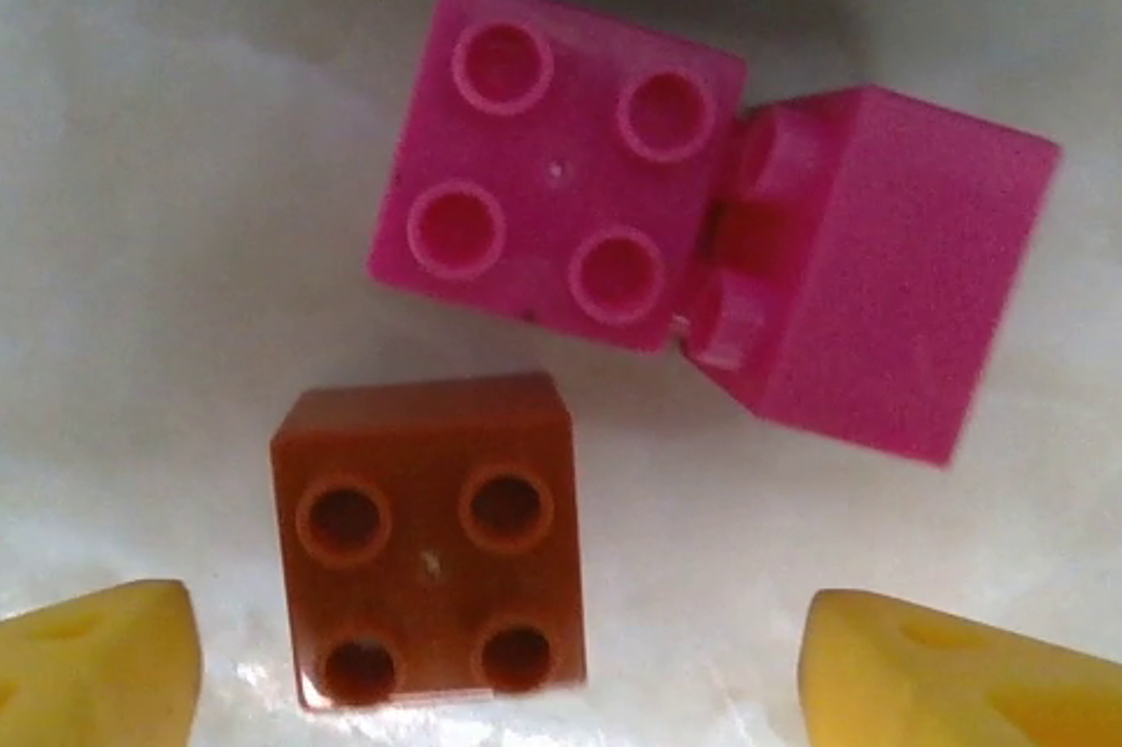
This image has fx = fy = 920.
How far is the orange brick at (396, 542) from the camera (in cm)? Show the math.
Physical size: about 3.0 cm
Edge pixels: (283, 551), (576, 529)
Size in pixels = sqrt((576 - 283)^2 + (551 - 529)^2) = 294 px
Depth = focal length * physical size / size in pixels = 920 * 3.0 / 294 = 9.4 cm
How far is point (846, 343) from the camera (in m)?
0.083
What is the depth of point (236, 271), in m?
0.111
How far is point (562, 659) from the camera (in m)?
0.097
